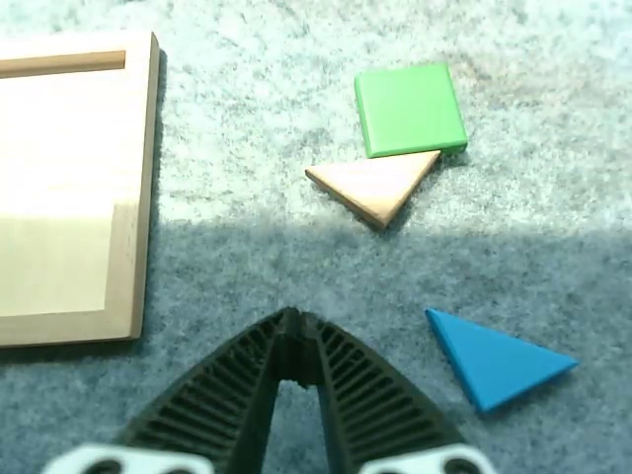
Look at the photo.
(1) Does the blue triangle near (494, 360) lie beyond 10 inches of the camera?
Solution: Nope
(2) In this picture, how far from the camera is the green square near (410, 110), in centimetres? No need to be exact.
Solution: Its depth is about 16 centimetres.
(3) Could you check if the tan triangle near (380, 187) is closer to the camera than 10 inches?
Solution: Yep
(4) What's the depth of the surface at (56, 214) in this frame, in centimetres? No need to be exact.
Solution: The depth is 16 centimetres.
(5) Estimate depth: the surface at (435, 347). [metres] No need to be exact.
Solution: Looks like 0.15 metres.
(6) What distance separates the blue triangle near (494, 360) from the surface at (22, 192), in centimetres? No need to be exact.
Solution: It's about 18 centimetres.
